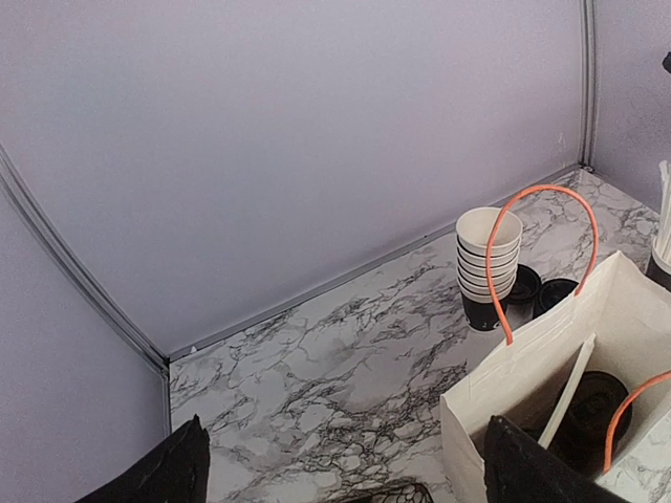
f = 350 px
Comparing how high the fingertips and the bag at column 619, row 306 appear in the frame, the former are lower.
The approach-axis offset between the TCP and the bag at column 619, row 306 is 6.2 inches.
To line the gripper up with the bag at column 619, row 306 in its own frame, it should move 10.2 inches to the right and 2.5 inches down.
